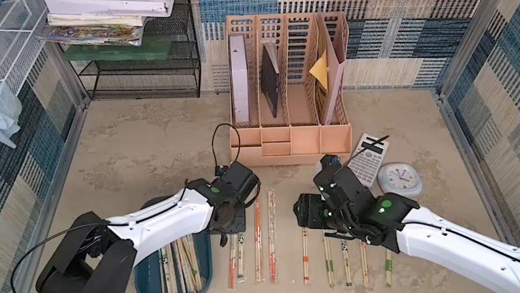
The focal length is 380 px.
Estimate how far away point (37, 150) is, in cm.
103.0
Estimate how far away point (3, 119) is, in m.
0.677
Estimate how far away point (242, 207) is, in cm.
82.8
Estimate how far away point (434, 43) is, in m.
1.146
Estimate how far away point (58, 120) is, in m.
1.144
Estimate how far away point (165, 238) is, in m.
0.550
